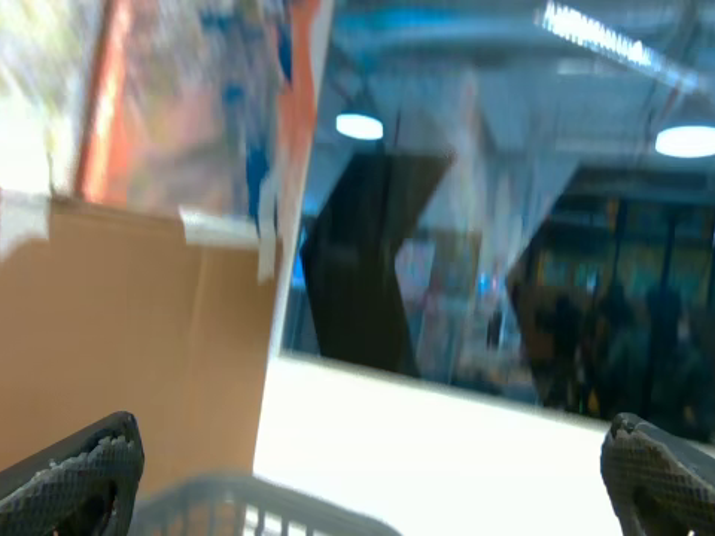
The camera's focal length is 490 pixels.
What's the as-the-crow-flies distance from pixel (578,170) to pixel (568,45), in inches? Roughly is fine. Around 8 inches
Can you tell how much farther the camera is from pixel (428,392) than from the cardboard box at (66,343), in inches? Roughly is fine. Around 11 inches
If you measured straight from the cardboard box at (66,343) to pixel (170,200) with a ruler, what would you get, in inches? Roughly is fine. Around 9 inches
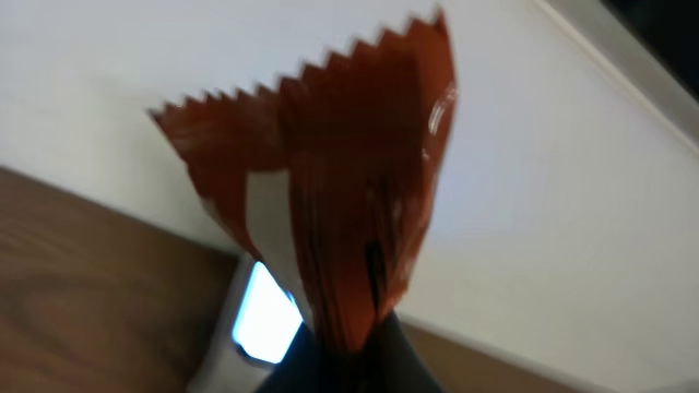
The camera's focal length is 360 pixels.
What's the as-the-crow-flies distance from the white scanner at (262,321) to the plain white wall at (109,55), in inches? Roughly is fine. Around 9 inches
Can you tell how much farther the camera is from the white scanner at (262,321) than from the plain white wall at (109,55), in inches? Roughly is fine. Around 2 inches
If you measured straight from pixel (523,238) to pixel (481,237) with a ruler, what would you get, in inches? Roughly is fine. Around 2 inches
